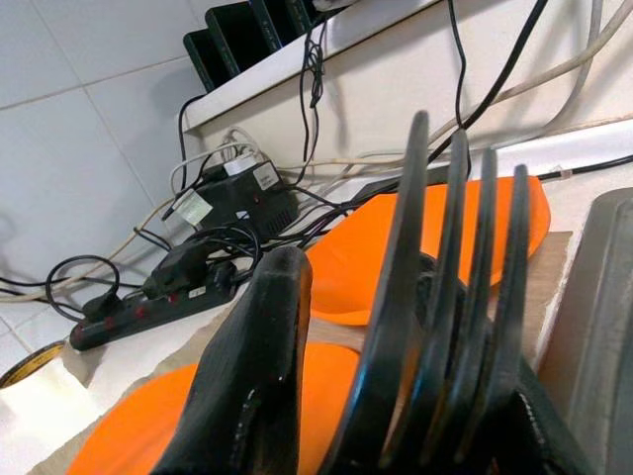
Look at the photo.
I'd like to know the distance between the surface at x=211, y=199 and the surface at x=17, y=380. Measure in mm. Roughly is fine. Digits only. 327
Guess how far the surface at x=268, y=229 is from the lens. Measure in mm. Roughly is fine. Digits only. 606
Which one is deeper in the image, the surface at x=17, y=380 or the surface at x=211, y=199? surface at x=211, y=199
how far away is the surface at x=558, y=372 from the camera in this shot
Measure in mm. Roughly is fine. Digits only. 208
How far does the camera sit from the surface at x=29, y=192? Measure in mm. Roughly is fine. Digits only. 598
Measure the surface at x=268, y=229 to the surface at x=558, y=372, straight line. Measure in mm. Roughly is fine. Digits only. 454
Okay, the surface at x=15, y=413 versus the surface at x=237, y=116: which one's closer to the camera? surface at x=15, y=413
